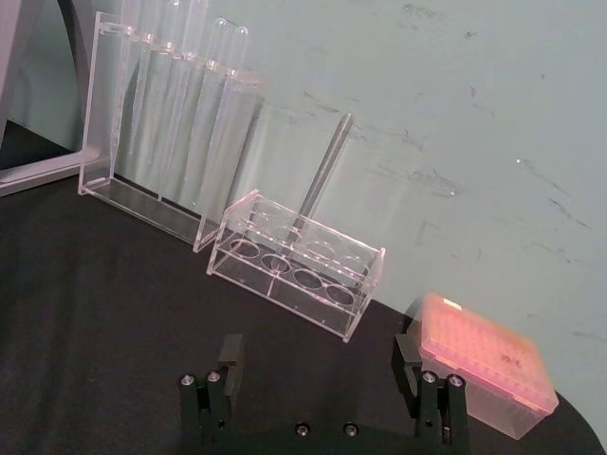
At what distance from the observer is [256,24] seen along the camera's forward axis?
36.5 centimetres

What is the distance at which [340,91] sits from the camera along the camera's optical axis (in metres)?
0.364

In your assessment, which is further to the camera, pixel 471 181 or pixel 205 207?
pixel 205 207

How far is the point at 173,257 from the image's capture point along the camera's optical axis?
37.2 centimetres

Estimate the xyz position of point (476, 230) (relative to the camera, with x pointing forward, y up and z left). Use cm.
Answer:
(37.3, -0.3, -17.6)

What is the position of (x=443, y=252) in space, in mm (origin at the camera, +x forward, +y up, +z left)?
(392, -26, -149)

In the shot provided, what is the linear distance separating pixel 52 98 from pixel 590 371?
70.0 centimetres

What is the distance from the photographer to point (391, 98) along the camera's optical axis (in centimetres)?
35.2

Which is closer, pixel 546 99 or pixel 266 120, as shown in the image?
pixel 546 99

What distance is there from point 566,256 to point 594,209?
0.163 ft

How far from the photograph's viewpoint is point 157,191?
0.469 meters

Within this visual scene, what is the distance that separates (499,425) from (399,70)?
328 millimetres

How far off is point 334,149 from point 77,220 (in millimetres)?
267

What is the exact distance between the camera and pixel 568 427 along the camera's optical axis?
365 mm

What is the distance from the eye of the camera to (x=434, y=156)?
360 millimetres

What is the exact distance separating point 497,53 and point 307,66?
168 mm

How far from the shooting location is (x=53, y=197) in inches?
15.18

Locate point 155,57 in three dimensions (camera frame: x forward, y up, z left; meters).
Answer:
(0.397, 0.183, 0.157)

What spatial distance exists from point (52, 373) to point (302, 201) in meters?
0.272

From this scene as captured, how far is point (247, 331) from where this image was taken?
324mm
